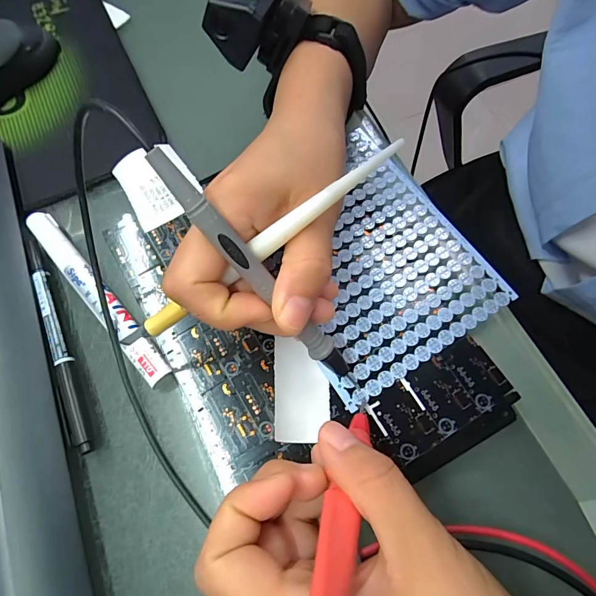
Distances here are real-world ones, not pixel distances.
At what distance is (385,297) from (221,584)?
155 mm

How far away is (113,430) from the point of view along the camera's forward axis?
212 millimetres

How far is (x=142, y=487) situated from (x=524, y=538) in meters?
0.191

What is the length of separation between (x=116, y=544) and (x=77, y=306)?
0.136 meters

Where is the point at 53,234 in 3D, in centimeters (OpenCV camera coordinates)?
(-15.6, -4.1, 24.5)

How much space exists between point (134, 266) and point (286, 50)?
0.155 meters

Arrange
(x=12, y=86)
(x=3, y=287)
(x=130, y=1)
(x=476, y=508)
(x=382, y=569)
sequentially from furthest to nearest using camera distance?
(x=130, y=1) > (x=12, y=86) > (x=3, y=287) > (x=476, y=508) > (x=382, y=569)

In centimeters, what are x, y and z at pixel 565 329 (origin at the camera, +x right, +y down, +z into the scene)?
(23.3, 2.8, 33.4)

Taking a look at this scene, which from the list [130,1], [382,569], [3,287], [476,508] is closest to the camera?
[382,569]

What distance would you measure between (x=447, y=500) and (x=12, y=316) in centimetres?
25.9

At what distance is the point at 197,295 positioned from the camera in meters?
0.150

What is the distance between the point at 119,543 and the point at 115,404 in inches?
2.71

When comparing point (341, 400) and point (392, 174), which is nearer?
point (341, 400)

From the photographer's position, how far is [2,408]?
7.83 inches

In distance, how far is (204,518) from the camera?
192mm

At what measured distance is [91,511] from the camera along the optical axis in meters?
0.197

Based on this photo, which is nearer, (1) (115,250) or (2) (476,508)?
(2) (476,508)

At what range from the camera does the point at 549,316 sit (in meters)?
0.337

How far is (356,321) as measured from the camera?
0.714 ft

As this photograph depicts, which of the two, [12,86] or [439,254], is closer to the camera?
[439,254]

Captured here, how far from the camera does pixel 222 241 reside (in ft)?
0.479

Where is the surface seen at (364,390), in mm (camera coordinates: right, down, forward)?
(36, 49, 203)

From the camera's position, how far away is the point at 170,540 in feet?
0.628
